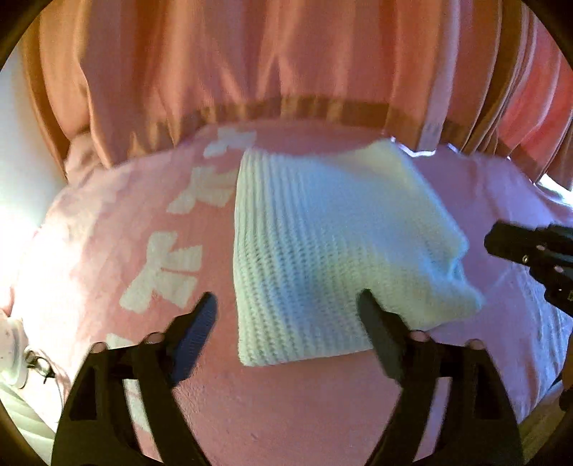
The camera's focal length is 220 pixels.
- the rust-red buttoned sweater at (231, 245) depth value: Not in the image.
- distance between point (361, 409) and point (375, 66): 510 millimeters.
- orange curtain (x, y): (251, 65)
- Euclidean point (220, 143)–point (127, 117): 207 millimeters.
